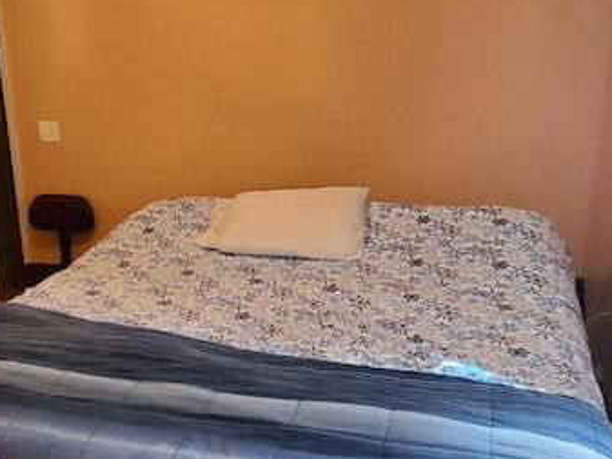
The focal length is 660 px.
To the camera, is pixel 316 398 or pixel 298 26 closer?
pixel 316 398

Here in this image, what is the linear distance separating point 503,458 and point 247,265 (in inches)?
55.4

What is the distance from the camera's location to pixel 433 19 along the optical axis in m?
2.87

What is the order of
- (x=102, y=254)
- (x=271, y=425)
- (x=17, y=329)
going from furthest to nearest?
(x=102, y=254)
(x=17, y=329)
(x=271, y=425)

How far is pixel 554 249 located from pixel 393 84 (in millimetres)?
981

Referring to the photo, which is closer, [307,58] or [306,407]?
[306,407]

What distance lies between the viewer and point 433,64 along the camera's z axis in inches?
115

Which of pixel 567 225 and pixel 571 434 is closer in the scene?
pixel 571 434

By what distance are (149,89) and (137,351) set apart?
181cm

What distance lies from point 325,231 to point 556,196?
41.9 inches

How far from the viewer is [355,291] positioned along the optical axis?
90.4 inches

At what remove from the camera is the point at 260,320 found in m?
2.04

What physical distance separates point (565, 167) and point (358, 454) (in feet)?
6.70

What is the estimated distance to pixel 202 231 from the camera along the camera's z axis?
2.83 metres

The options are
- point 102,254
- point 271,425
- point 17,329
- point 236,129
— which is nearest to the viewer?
point 271,425

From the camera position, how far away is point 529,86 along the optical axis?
288 cm

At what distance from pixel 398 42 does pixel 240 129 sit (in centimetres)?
81

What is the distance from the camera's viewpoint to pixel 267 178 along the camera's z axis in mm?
3156

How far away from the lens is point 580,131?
2.89 metres

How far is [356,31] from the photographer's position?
293cm

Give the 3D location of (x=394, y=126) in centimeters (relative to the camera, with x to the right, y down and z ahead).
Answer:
(39, -46, 301)

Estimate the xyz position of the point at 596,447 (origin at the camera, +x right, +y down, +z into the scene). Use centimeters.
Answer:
(58, 44, 138)

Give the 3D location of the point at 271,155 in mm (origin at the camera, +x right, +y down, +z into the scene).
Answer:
(-171, -352, 3129)
